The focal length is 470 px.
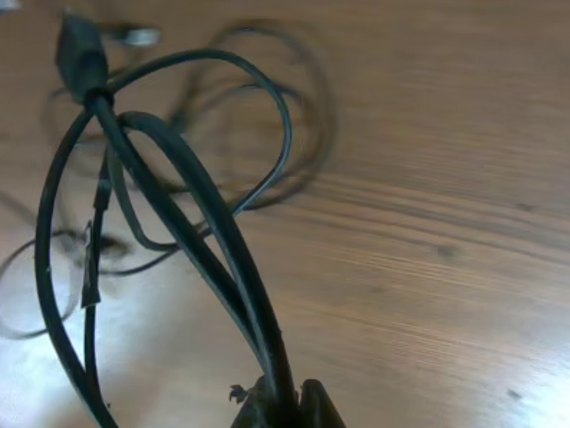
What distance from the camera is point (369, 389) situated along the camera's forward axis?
35.6 centimetres

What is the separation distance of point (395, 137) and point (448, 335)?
0.146 meters

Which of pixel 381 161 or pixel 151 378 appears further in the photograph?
pixel 151 378

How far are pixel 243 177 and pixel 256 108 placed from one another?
52 millimetres

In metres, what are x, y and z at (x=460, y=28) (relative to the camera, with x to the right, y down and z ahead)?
(0.110, -0.117, 0.294)

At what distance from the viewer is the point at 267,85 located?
340 millimetres

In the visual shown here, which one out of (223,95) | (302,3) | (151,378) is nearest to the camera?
(302,3)

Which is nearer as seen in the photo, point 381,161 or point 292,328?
point 381,161

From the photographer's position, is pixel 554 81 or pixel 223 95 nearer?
pixel 554 81

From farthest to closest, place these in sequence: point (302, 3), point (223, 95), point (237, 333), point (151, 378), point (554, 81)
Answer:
point (151, 378) → point (237, 333) → point (223, 95) → point (302, 3) → point (554, 81)

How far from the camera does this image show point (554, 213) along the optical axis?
0.293m

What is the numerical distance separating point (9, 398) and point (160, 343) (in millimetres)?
213

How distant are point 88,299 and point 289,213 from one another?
202 millimetres

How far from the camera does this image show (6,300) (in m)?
0.464

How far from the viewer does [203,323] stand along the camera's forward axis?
0.395m

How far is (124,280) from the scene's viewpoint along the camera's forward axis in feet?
1.356

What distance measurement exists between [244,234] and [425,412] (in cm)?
19.4

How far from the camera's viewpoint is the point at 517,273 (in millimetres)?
307

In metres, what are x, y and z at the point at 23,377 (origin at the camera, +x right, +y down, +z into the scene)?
(-0.269, 0.168, 0.477)

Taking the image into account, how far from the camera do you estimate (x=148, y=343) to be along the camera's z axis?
0.417 m

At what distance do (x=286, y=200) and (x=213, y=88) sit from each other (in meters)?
0.100

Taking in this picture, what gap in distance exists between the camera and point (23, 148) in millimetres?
423

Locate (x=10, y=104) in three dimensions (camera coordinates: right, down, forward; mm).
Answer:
(-242, -97, 419)
